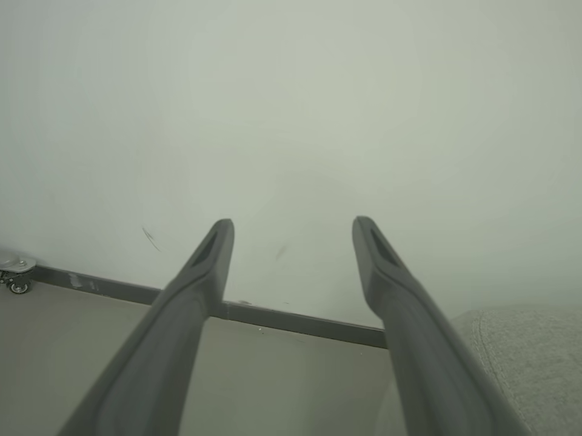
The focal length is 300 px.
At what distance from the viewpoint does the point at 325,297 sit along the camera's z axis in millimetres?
574

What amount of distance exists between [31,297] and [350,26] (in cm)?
80.5

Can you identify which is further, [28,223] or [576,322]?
[28,223]

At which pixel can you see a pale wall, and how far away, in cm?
[313, 121], 45.0 cm

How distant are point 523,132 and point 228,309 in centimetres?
56.8

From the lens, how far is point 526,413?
16.3 centimetres

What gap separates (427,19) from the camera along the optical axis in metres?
0.382

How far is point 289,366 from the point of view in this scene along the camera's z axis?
1.794 ft

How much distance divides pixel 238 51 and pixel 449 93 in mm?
285

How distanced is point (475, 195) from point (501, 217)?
0.054 metres

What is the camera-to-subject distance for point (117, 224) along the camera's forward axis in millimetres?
582

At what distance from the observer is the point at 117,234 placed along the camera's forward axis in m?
0.592

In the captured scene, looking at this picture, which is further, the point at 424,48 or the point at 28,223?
the point at 28,223

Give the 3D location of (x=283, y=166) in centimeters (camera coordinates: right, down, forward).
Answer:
(-1.3, -8.0, 48.4)

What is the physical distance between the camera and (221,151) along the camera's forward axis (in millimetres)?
490

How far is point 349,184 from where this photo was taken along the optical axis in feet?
1.569

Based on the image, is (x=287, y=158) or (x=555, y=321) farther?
(x=287, y=158)

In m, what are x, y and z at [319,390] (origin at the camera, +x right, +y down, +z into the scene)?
(0.049, 0.302, 0.510)

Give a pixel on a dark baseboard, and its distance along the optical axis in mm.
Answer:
(119, 289), 645 mm
